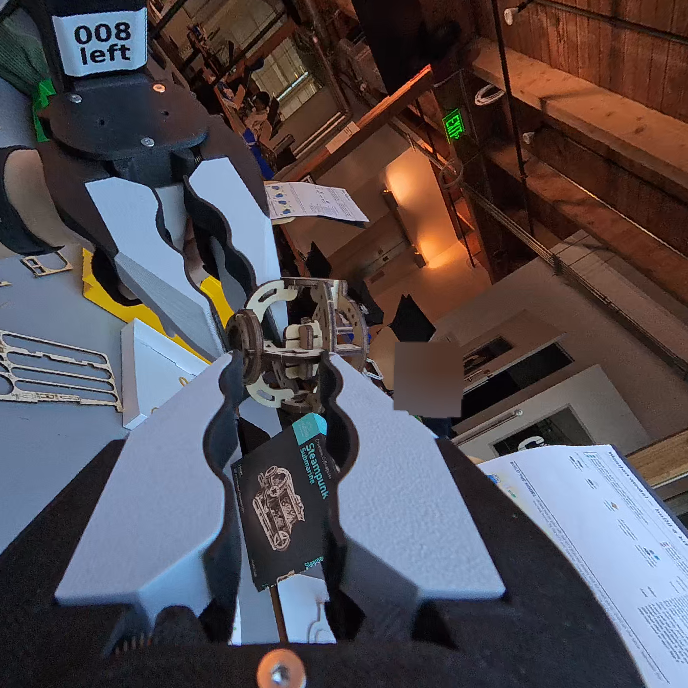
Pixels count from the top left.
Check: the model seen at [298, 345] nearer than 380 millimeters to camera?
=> Yep
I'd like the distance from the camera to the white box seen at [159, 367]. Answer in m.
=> Looks like 0.621 meters.
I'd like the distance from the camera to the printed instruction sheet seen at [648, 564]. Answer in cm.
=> It's 50.8 centimeters away.
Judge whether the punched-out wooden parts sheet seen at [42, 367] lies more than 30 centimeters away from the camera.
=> Yep
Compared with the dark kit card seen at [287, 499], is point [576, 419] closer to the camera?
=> Nope
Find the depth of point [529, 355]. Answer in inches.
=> I'd say 186.1 inches.
